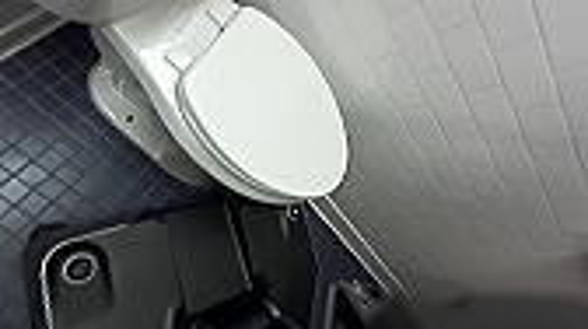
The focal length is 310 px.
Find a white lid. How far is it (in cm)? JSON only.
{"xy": [260, 106], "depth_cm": 65.2}
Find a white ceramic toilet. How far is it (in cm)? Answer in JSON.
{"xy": [208, 85], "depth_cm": 58.1}
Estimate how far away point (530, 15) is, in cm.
51.7
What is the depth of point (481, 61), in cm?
60.5
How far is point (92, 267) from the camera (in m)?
0.571
